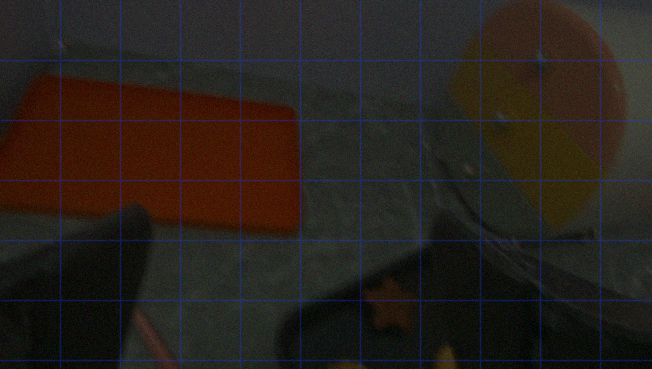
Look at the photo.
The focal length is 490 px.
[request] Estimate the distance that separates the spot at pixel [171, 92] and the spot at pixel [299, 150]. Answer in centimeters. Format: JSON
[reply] {"estimate_cm": 18.2}
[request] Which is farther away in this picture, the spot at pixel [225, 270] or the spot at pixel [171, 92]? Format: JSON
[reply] {"estimate": "spot at pixel [171, 92]"}
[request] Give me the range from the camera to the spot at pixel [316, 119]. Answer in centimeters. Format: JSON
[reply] {"estimate_cm": 65.9}
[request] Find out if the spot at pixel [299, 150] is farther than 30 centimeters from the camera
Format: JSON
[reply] {"estimate": true}
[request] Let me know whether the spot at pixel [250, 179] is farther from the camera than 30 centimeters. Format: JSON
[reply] {"estimate": true}
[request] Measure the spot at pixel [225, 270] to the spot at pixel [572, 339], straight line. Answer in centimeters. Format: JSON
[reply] {"estimate_cm": 42.5}
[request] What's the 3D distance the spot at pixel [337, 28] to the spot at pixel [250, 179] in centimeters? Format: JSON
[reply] {"estimate_cm": 25.1}
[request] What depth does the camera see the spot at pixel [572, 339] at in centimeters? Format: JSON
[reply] {"estimate_cm": 7.1}
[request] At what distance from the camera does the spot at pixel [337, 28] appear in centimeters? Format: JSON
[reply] {"estimate_cm": 65.5}
